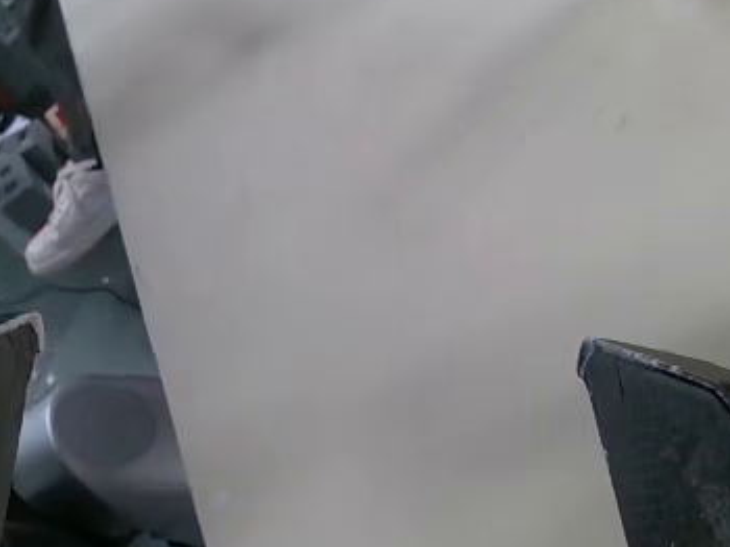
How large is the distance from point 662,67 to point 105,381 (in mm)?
319

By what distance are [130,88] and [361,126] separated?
135 millimetres

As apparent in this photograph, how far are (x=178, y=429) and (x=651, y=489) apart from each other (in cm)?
18.7

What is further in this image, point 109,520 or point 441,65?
point 109,520

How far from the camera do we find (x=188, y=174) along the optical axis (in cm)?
31.7

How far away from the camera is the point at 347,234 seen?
10.44 inches

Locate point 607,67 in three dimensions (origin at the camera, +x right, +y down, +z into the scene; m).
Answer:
(0.071, -0.061, 0.257)

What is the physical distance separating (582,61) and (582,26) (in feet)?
0.051

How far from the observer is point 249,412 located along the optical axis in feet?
0.803

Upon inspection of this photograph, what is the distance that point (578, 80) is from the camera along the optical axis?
0.260 meters

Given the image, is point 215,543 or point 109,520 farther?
point 109,520

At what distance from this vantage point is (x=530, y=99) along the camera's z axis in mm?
264

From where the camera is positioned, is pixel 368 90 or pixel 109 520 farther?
pixel 109 520

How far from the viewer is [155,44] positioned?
37.7 cm

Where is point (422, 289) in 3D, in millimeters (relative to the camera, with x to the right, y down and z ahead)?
(16, 5, 242)

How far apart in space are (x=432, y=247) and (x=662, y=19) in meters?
0.096

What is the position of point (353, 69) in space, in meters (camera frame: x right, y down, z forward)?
(-0.005, -0.075, 0.307)

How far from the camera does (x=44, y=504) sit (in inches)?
15.76

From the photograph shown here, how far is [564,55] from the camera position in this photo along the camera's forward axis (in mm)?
268

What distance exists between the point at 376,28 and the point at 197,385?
0.150 m

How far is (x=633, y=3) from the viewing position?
0.267 meters
